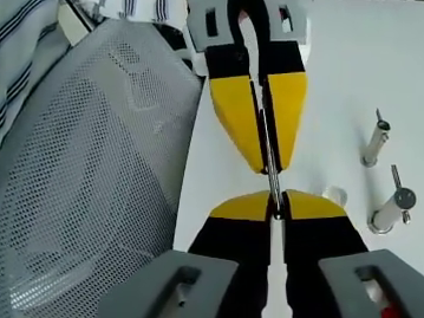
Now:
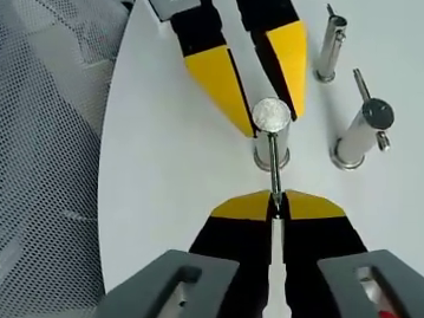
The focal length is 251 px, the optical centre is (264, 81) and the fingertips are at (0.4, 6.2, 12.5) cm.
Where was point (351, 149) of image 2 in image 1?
[384, 219]
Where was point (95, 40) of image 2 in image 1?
[170, 105]
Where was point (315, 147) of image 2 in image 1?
[357, 214]
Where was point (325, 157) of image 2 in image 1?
[363, 223]
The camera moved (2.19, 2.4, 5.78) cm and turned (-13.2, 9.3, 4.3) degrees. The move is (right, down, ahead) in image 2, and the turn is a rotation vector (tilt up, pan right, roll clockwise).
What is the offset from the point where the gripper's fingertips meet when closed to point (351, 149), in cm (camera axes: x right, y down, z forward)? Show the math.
Same point in image 1: (384, 219)
Lens distortion: too large to triangulate
Depth ≈ 14.7 cm
Right of the camera ≈ 5.4 cm
Down from the camera ≈ 4.3 cm
Offset = (right, down, depth) - fingertips = (5.4, 4.3, 14.7) - (0.4, 6.2, 12.5) = (5.0, -1.9, 2.2) cm
Between the fingers? no
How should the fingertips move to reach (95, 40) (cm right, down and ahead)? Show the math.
Same point in image 1: (170, 105)
Lens distortion: too large to triangulate
Depth ≈ 24.3 cm
Right of the camera ≈ -19.9 cm
Down from the camera ≈ -4.8 cm
Offset = (right, down, depth) - fingertips = (-19.9, -4.8, 24.3) - (0.4, 6.2, 12.5) = (-20.3, -11.0, 11.8) cm
Between the fingers? no
